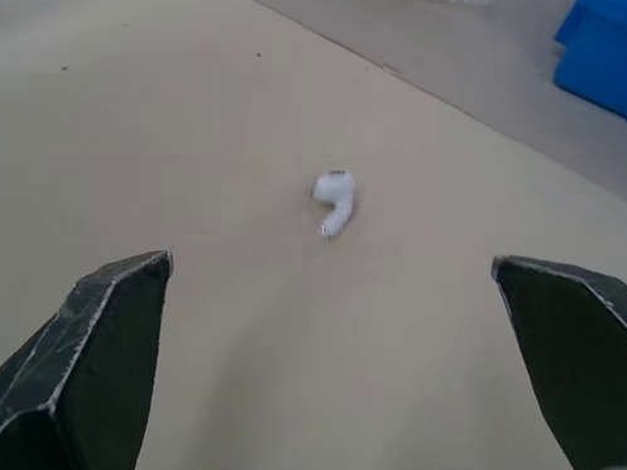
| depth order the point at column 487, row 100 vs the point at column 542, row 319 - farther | the point at column 487, row 100 |
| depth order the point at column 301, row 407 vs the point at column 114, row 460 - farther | the point at column 301, row 407 |
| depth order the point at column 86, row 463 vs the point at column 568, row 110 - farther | the point at column 568, row 110 |
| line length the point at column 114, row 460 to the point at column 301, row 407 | 0.064 m |
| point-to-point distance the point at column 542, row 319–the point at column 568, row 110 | 0.231 m |
